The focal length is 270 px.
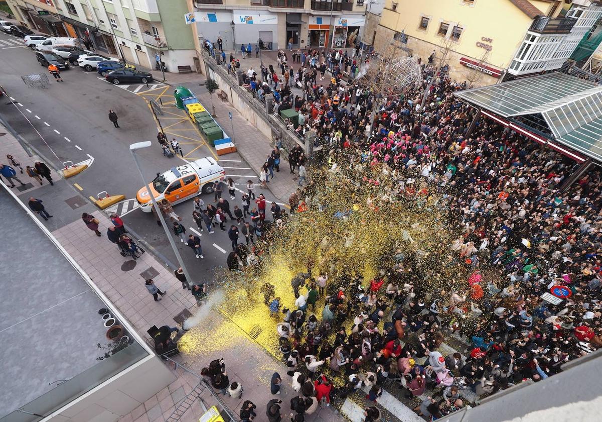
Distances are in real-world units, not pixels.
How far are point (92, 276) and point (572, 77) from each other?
3577 centimetres

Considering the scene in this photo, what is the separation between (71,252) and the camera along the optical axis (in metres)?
12.3

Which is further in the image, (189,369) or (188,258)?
(188,258)

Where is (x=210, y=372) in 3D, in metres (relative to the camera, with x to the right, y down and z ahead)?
(-2.72, 4.83, 8.23)

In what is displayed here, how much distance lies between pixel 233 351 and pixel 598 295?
46.5 ft

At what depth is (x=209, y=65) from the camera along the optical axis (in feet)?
94.6

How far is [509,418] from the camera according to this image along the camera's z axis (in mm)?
3033

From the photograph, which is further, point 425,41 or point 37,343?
point 425,41

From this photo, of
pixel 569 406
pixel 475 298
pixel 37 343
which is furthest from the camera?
pixel 475 298

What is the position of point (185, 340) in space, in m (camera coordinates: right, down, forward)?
(-4.22, 4.72, 10.00)

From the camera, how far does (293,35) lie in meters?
34.2

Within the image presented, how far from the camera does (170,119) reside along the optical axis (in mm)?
23922

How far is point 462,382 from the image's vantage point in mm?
8227

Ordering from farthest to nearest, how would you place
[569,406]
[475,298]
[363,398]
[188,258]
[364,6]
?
1. [364,6]
2. [188,258]
3. [475,298]
4. [363,398]
5. [569,406]

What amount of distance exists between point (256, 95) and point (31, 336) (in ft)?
66.1

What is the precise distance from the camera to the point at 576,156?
1404cm

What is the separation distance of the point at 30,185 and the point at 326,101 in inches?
779

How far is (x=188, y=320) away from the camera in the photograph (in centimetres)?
1048

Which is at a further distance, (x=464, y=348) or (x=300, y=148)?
(x=300, y=148)

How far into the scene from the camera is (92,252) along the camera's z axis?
41.3ft

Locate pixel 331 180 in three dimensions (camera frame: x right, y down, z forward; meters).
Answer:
(1.83, -1.80, 16.28)

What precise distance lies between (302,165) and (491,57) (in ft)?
75.4

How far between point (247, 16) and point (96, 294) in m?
32.4
